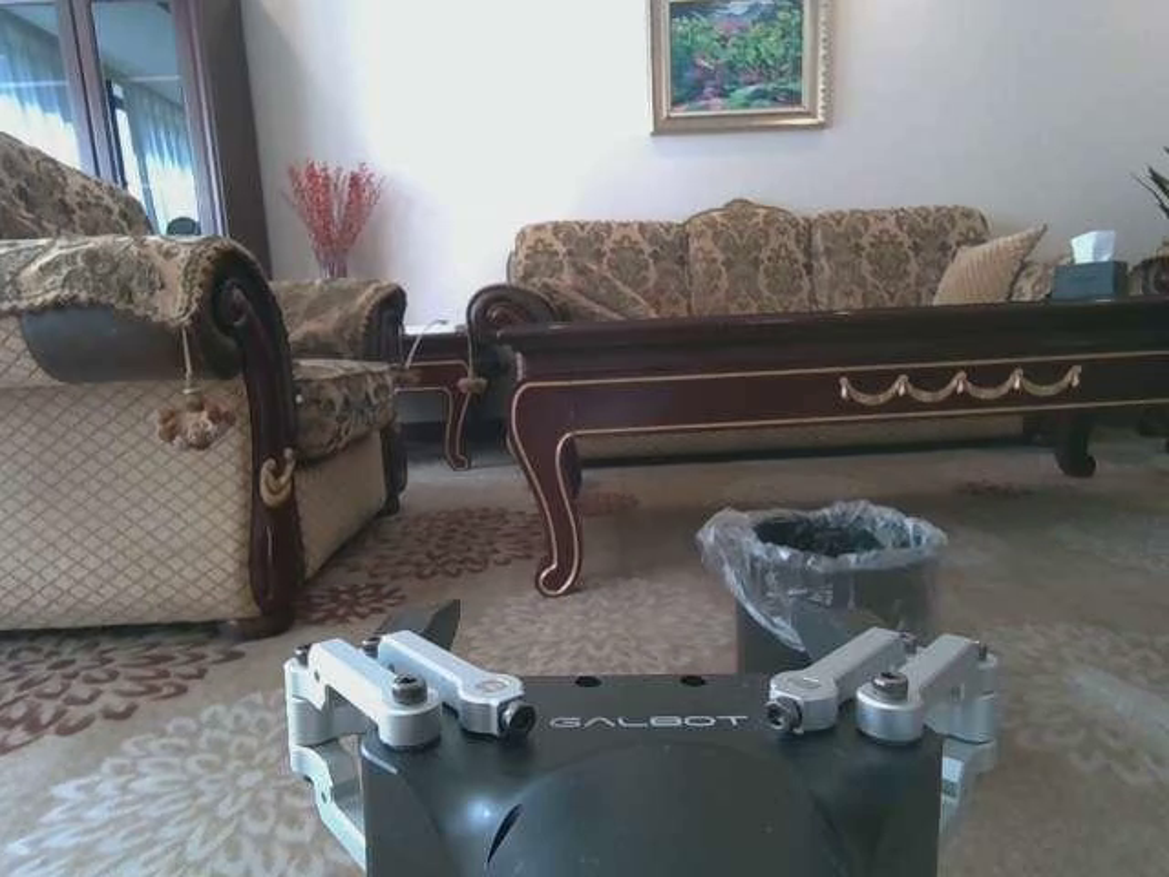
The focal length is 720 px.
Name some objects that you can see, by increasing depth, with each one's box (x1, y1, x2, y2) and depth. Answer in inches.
- black trash can: [698, 502, 946, 672], 28.0 in
- beige patterned armchair: [0, 133, 405, 636], 38.8 in
- dark wooden coffee table: [497, 298, 1169, 596], 52.0 in
- tissue box: [1052, 261, 1129, 301], 63.6 in
- wooden side table: [396, 327, 486, 471], 101.4 in
- beige striped cushion: [933, 225, 1047, 305], 106.7 in
- wooden glass cabinet: [0, 0, 270, 269], 112.4 in
- floral patterned sofa: [468, 199, 1058, 457], 120.2 in
- red dried flower bouquet: [287, 161, 384, 278], 125.3 in
- gold framed painting: [648, 0, 831, 133], 126.3 in

